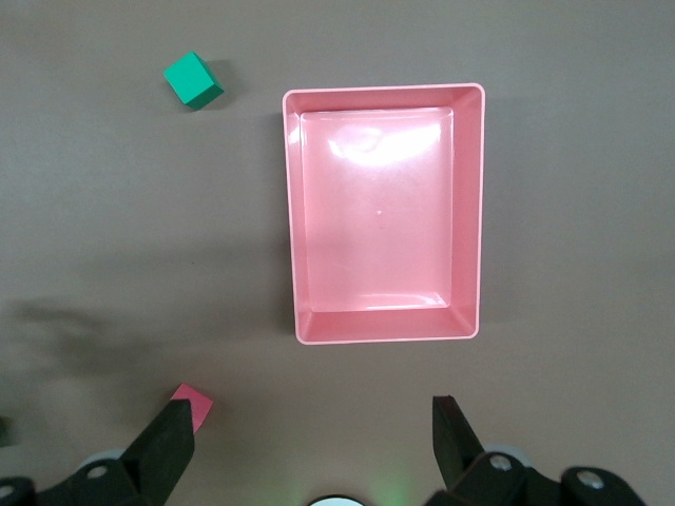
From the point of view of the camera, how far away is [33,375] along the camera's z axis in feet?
2.165

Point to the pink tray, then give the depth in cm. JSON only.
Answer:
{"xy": [294, 211], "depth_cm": 55.2}

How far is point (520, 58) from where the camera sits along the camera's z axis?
0.567 metres

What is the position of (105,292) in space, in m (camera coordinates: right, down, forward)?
(-0.366, 0.059, 0.633)

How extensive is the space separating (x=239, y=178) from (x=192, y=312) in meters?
0.223

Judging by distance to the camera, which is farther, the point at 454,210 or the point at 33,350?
the point at 33,350

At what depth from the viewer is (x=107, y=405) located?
670mm

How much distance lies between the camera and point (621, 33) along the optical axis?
56.0cm

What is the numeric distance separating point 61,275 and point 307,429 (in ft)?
1.511

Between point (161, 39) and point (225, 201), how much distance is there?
0.239 m

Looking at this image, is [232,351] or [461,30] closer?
[461,30]

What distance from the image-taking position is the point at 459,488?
0.093 m

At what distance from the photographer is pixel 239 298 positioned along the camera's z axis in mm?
634

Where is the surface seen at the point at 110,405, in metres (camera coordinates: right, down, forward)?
(-0.381, 0.250, 0.670)

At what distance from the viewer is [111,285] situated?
631mm

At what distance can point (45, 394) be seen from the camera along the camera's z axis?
667mm

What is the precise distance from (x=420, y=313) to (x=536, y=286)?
187 mm
